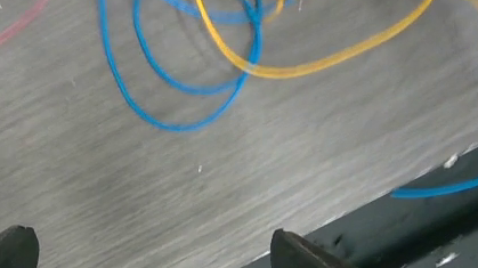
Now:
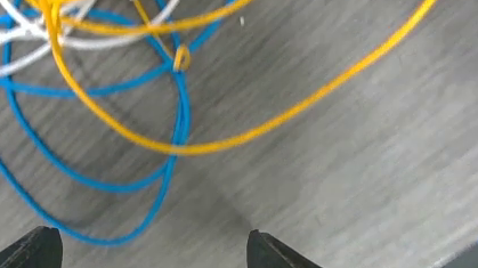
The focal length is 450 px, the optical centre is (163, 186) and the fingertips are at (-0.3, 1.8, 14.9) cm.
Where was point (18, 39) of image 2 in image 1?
out of view
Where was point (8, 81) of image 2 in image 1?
out of view
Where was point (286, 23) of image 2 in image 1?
[325, 17]
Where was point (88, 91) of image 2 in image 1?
[207, 15]
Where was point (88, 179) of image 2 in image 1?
[174, 83]
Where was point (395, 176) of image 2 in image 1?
[366, 129]
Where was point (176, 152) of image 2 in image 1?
[249, 71]
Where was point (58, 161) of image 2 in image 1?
[155, 66]
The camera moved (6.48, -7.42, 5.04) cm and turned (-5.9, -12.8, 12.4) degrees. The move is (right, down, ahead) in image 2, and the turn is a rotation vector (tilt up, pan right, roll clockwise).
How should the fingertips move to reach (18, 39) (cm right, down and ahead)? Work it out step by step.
Match in image 1: out of view, so can't triangulate
Depth ~ 14.5 cm
Right of the camera = (x - centre x) * depth / focal length = (18 - 163) * 14.5 / 450 = -4.7 cm
Down from the camera = (y - centre y) * depth / focal length = (39 - 186) * 14.5 / 450 = -4.7 cm
Offset = (right, down, depth) - fingertips = (-4.7, -4.7, 14.5) - (-0.3, 1.8, 14.9) = (-4.4, -6.5, -0.4) cm
Is that point where the fingertips would close? no
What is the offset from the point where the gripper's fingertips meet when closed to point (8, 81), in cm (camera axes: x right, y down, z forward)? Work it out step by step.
Match in image 1: out of view, so can't triangulate
Depth ~ 14.2 cm
Right of the camera = (x - centre x) * depth / focal length = (8 - 163) * 14.2 / 450 = -4.9 cm
Down from the camera = (y - centre y) * depth / focal length = (81 - 186) * 14.2 / 450 = -3.3 cm
Offset = (right, down, depth) - fingertips = (-4.9, -3.3, 14.2) - (-0.3, 1.8, 14.9) = (-4.6, -5.1, -0.7) cm
Is that point where the fingertips would close? no
